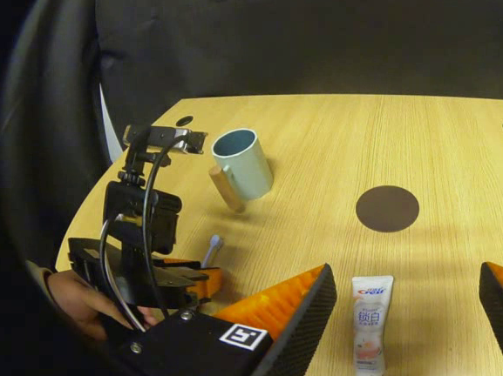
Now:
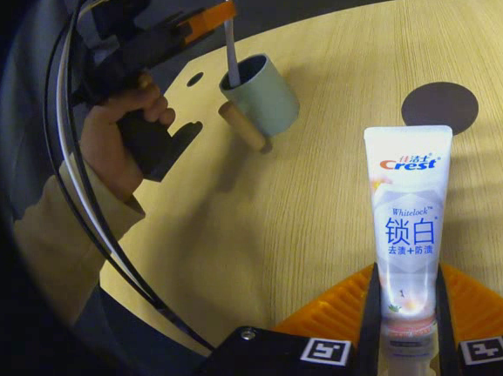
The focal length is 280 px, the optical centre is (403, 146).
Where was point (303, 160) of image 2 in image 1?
[266, 228]
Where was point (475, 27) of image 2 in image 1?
[436, 136]
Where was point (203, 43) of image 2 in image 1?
[199, 87]
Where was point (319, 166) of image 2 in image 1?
[278, 236]
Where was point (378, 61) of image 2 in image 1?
[346, 155]
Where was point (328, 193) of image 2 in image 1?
[282, 260]
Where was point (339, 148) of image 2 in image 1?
[298, 225]
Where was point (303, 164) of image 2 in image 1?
[266, 232]
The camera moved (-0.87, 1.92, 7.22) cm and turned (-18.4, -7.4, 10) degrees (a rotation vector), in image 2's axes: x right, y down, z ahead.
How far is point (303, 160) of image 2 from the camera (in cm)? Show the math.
In image 1: (266, 228)
Lens distortion: too large to triangulate
Depth ≈ 31.9 cm
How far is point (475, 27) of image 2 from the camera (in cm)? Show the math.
In image 1: (436, 136)
Lens distortion: too large to triangulate
Depth ≈ 41.8 cm
